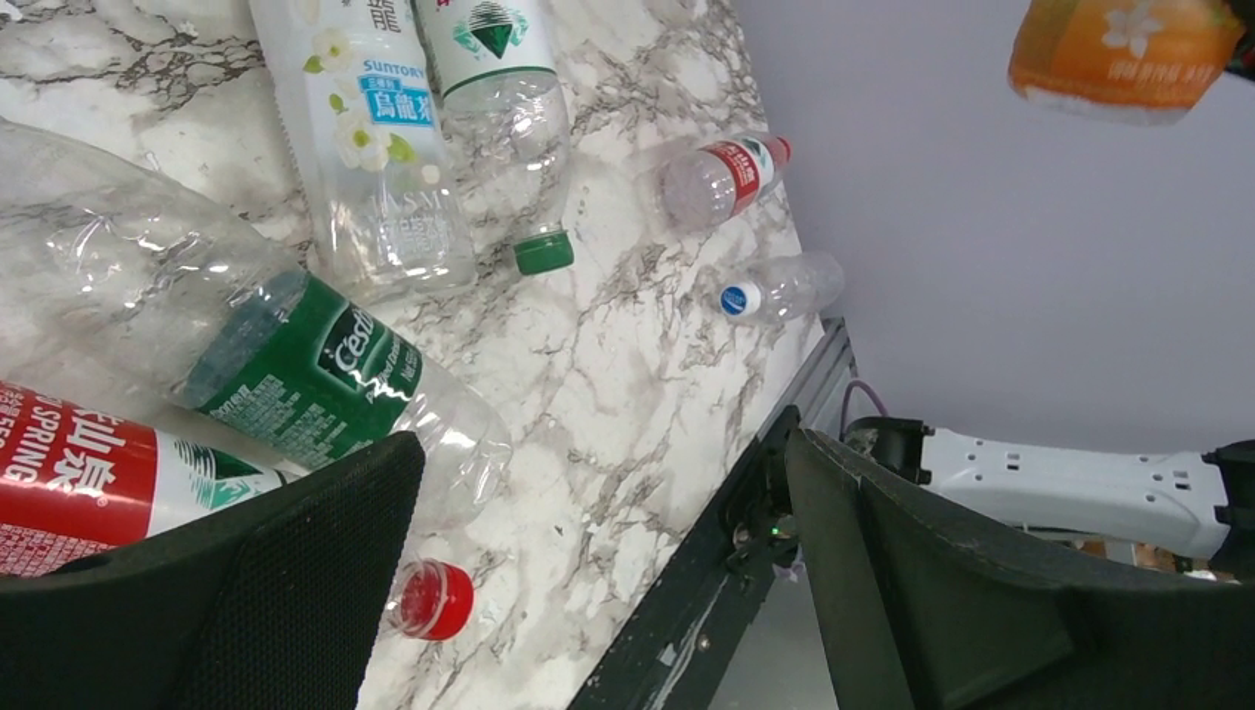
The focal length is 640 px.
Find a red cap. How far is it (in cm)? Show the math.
Pixel: (437, 598)
Edges: (426, 639), (447, 564)
Span in the image = √((447 − 426)² + (639 − 564)²) = 78 px
True span ≈ 3.1 cm
Distance from the camera = focal length × true span ÷ span in the image = 640 × 3.1 ÷ 78 = 25.4 cm
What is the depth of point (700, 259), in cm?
57.3
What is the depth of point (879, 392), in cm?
85.9
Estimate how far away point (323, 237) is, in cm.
25.9
